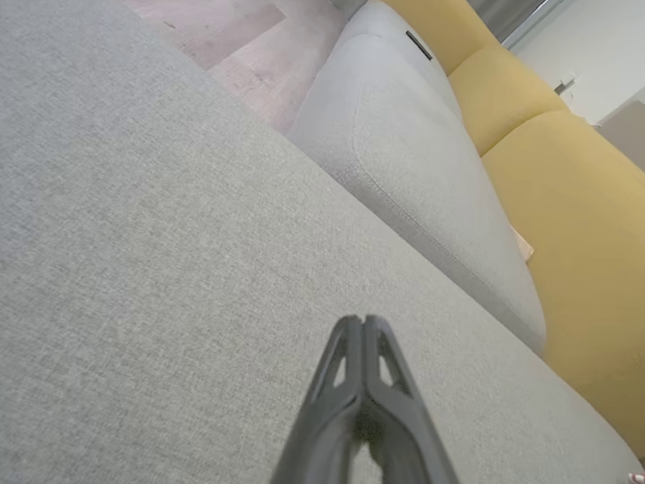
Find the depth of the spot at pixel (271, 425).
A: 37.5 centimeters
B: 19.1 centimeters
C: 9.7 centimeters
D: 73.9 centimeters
B
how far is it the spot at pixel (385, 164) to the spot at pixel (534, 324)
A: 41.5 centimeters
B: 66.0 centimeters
A
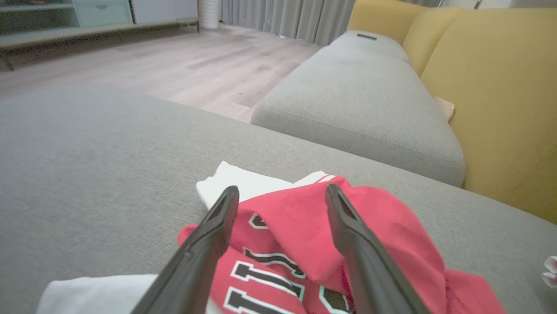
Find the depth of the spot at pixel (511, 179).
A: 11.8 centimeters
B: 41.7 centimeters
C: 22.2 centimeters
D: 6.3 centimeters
B
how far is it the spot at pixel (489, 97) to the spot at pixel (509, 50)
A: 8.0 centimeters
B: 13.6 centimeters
B
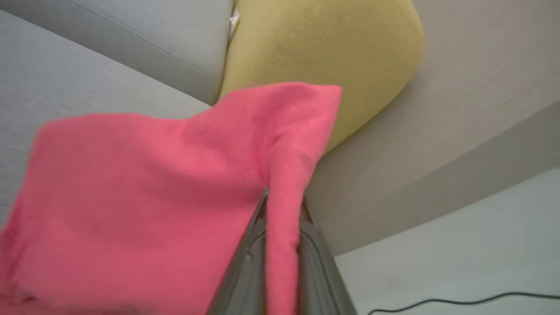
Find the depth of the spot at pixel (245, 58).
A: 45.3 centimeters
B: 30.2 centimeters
A
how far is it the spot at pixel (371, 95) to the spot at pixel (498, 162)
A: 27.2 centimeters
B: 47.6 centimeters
A
